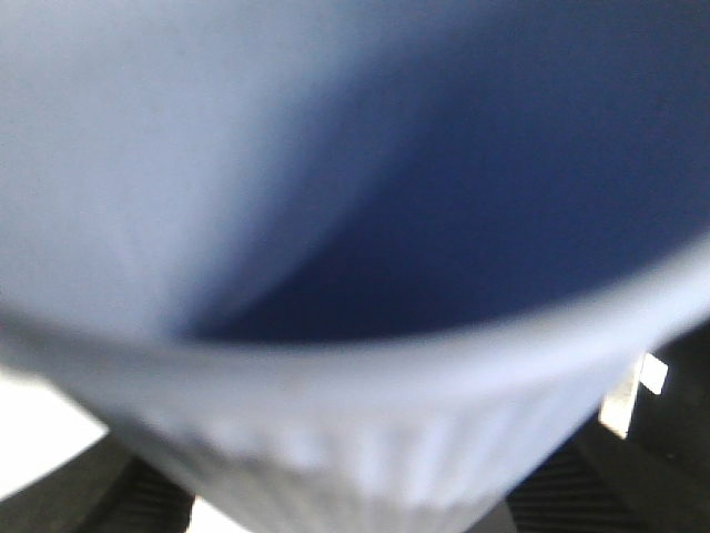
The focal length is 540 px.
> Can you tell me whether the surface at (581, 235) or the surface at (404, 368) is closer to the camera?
The surface at (404, 368).
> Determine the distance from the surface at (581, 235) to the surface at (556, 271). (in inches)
0.4 inches.
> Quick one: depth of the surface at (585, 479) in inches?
2.9 inches.
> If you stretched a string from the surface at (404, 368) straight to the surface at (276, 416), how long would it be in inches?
0.9 inches.
